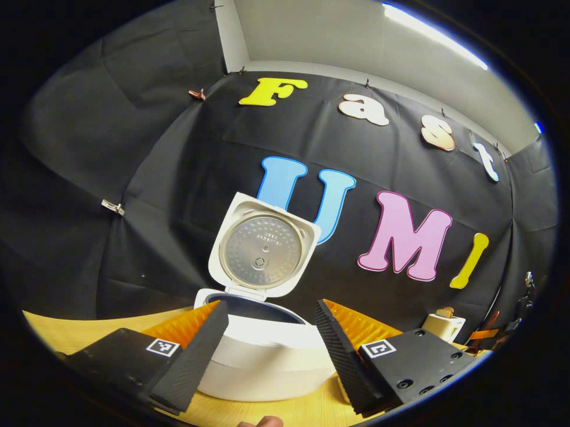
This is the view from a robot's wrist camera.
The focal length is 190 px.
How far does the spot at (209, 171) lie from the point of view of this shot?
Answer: 662 millimetres
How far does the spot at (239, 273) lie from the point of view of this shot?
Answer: 430 millimetres
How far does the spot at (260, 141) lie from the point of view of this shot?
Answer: 672 millimetres
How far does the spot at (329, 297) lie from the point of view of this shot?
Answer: 572 millimetres
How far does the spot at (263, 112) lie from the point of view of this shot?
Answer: 730 millimetres
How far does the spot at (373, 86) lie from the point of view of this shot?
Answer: 739 millimetres
